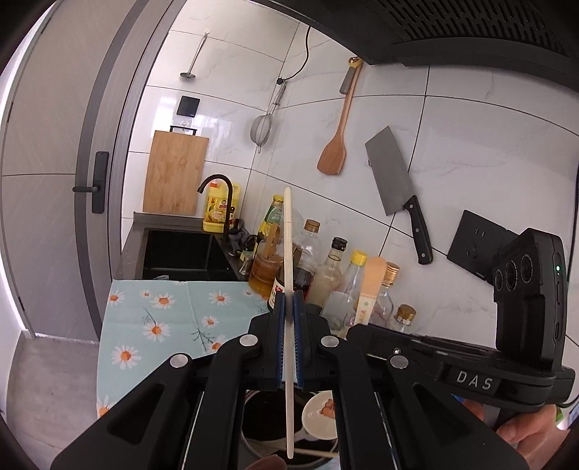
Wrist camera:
Is the wooden spatula at pixel x=336, y=144 nearer than 90 centimeters to the camera or not? Answer: Yes.
Distance of the cleaver at pixel x=394, y=188 from the lens? A rough figure will do. Answer: About 40 centimeters.
Is point x=382, y=345 farther from the camera than point x=326, y=367? Answer: Yes.
Which sits closer to the camera, point x=215, y=217 or point x=400, y=362, in this frame? Answer: Point x=400, y=362.
camera to point x=326, y=252 distance pls
A rough figure will do. Answer: About 57 centimeters.
